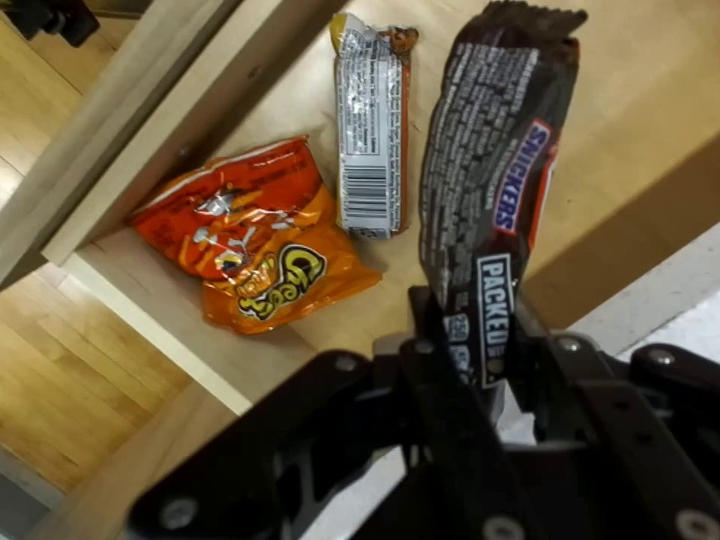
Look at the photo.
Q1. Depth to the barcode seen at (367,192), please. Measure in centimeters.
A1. Around 31.9 cm.

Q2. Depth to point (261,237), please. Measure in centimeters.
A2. Around 32.3 cm.

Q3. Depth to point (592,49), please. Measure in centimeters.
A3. Around 29.3 cm.

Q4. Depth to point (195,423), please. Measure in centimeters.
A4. Around 80.2 cm.

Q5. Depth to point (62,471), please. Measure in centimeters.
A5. Around 148.5 cm.

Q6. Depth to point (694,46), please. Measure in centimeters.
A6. Around 28.7 cm.

